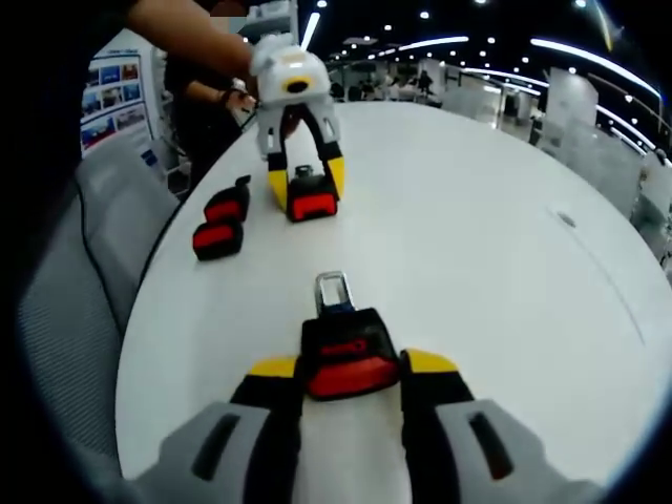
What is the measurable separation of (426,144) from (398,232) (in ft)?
1.156

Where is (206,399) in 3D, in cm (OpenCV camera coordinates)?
(-9.1, 9.5, 10.2)

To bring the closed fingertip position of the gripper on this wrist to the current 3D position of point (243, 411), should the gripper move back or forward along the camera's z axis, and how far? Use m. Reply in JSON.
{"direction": "back", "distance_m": 0.072}

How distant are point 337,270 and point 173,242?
229mm

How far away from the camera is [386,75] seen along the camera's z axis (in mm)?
4005

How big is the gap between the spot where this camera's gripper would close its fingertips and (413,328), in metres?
0.047

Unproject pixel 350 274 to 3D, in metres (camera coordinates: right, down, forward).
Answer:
(0.006, 0.015, 0.177)

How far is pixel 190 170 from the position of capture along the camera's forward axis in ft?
4.420

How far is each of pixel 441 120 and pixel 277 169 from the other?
82.4cm

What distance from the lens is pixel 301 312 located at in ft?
0.505

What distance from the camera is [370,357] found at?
3.92 inches

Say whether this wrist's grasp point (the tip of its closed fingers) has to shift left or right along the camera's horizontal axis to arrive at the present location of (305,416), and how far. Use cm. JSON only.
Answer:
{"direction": "left", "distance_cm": 2.6}

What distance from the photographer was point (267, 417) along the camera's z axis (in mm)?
54

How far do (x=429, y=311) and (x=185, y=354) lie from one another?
0.618 feet

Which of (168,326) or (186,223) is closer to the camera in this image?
(168,326)

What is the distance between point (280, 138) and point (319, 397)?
0.814 ft

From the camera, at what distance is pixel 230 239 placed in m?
0.189

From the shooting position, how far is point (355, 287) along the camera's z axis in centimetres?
16.7

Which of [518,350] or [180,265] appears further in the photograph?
[180,265]

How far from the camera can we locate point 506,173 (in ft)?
1.104

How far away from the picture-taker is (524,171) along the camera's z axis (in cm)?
35.7

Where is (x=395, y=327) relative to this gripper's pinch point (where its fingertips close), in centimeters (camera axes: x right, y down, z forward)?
(3.1, -1.4, 1.6)

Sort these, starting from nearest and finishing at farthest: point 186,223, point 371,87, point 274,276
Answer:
point 274,276
point 186,223
point 371,87

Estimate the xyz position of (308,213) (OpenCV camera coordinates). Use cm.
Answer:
(-3.6, -4.4, 22.3)

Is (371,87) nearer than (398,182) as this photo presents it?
No

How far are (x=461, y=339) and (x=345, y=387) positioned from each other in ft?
0.284

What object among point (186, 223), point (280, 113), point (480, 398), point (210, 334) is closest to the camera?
point (480, 398)
